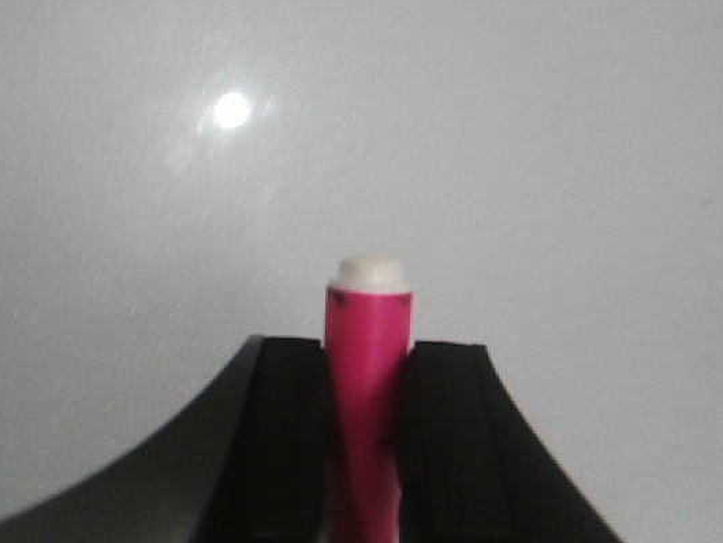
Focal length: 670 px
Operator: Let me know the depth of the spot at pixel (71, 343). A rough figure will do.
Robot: Somewhere near 23 cm.
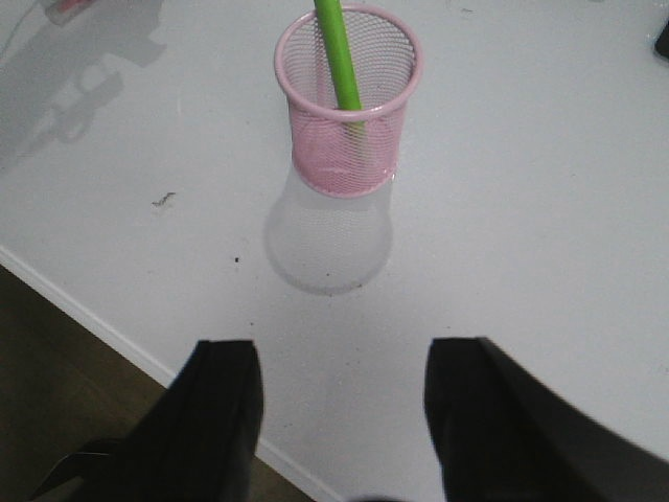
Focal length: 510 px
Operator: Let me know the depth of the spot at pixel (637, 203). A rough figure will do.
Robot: Somewhere near 38 cm.
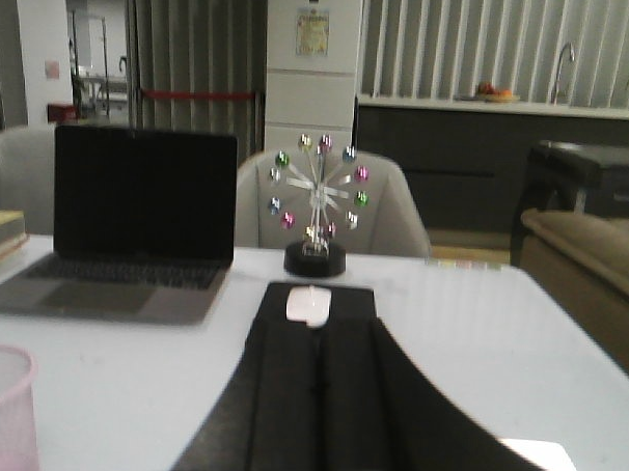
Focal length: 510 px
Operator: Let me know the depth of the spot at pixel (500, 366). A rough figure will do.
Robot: Somewhere near 61 cm.
